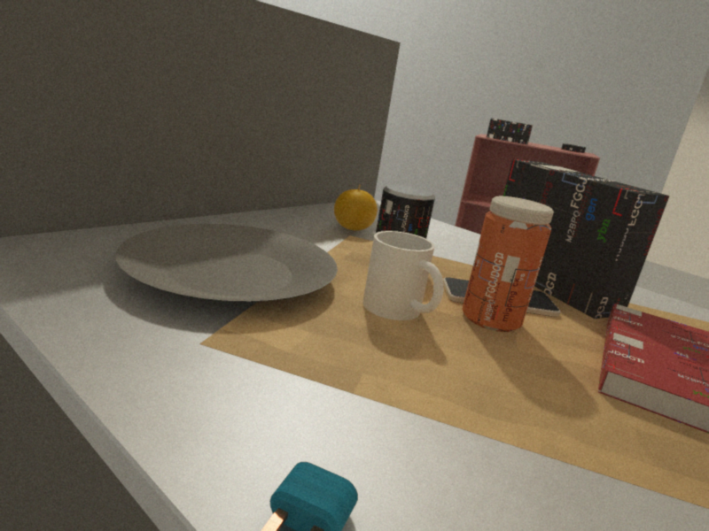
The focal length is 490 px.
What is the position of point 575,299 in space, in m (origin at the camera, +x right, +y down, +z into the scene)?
(0.297, 0.046, 0.661)

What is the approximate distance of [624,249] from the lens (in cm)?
60.8

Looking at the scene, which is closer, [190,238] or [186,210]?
[190,238]

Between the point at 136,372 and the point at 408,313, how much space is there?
0.283m

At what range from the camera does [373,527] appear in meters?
0.283

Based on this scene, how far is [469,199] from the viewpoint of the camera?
2.471 meters

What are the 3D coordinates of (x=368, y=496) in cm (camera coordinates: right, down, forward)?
(0.8, 14.3, 30.4)

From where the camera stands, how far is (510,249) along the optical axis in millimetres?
520

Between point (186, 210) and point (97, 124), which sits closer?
point (97, 124)

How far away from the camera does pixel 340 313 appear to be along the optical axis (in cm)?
53.9

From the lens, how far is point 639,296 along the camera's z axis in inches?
29.64

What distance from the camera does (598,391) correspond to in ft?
1.520

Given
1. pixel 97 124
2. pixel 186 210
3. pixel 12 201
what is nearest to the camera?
pixel 12 201

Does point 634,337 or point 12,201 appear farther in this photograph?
point 12,201

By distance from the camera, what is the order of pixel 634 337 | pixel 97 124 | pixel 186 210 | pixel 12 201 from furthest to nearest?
pixel 186 210 → pixel 97 124 → pixel 12 201 → pixel 634 337

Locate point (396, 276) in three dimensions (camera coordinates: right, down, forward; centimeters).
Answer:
(4.5, 1.2, 52.8)

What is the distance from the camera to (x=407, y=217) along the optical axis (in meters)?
0.667

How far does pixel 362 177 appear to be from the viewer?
108.2 centimetres

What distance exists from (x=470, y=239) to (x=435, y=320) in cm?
39.9

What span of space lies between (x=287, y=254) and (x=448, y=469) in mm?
392

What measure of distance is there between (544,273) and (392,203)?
0.799ft

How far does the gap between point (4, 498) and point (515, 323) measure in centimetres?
75.4

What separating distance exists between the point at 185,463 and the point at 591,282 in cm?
54.0
